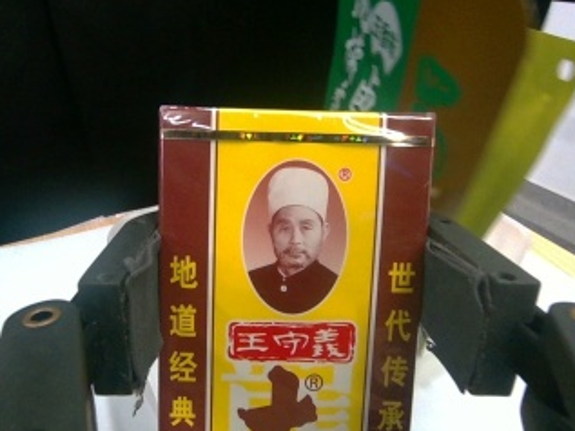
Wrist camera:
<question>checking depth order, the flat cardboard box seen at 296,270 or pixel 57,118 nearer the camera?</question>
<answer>The flat cardboard box seen at 296,270.</answer>
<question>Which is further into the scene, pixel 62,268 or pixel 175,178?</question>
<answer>Pixel 62,268.</answer>
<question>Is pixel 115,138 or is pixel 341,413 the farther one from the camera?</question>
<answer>Pixel 115,138.</answer>
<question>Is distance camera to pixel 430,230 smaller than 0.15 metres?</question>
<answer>Yes.</answer>
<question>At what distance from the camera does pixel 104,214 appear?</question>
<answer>About 1.238 metres.</answer>
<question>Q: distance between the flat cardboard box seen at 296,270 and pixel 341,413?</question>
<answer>About 0.036 metres.</answer>
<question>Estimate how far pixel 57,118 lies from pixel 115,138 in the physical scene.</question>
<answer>About 0.164 metres.</answer>
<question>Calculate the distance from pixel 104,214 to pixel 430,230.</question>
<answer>About 1.307 metres.</answer>
